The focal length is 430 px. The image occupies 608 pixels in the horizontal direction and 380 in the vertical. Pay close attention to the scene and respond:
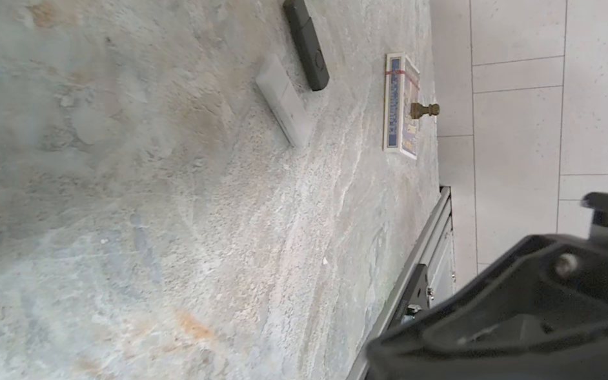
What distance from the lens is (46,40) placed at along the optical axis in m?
0.134

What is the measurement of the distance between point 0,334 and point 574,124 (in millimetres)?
646

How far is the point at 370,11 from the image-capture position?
14.28 inches

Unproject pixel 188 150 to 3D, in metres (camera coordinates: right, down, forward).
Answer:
(-0.046, -0.015, 0.183)

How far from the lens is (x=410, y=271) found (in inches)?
18.24

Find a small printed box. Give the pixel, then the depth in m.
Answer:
(399, 102), 0.388 m

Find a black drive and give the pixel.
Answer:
[306,42]

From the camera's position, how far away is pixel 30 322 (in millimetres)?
130

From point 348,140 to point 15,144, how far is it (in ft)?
0.757

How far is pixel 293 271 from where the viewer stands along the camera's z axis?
258 mm

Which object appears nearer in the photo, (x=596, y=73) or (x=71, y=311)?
(x=71, y=311)

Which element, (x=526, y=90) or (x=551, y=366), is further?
(x=526, y=90)

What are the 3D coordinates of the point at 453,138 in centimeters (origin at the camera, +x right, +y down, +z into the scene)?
(23.0, -7.2, 64.1)

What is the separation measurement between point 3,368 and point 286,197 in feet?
0.492

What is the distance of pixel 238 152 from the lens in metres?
0.212

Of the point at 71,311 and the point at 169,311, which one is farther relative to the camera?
the point at 169,311

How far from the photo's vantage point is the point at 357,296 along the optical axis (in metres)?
0.346

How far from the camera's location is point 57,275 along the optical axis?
0.137 metres

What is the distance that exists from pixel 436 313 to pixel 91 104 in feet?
0.404
